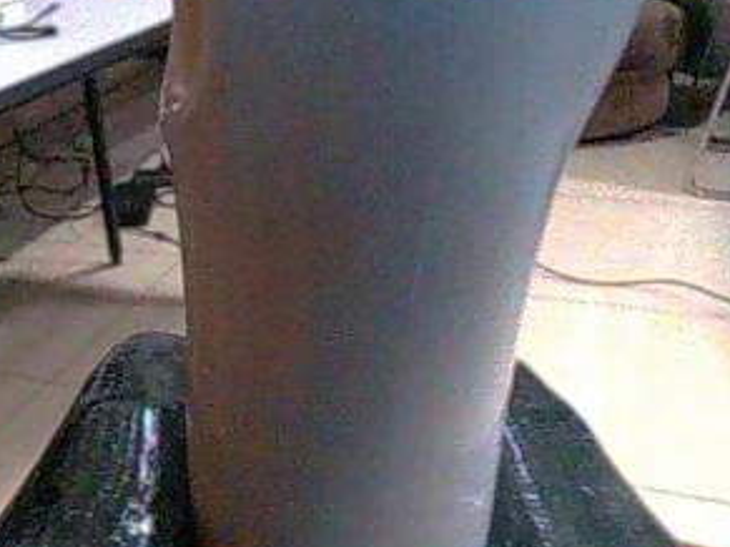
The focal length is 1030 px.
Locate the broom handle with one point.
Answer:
[390,184]

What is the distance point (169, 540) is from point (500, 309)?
2.4 centimetres

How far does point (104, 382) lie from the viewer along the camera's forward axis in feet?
0.314

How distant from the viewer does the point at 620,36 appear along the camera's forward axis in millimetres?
65

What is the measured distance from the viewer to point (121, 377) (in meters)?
0.083

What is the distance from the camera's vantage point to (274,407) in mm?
56

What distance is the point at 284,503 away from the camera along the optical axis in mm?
58

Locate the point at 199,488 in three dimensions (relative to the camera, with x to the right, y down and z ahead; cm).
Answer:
(-1.0, 1.3, 6.2)

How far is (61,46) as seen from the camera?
2.728 ft

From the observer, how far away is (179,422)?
0.222ft

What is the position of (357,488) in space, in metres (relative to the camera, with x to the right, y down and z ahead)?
(-0.001, 0.012, 0.057)

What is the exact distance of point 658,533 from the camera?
0.227 feet
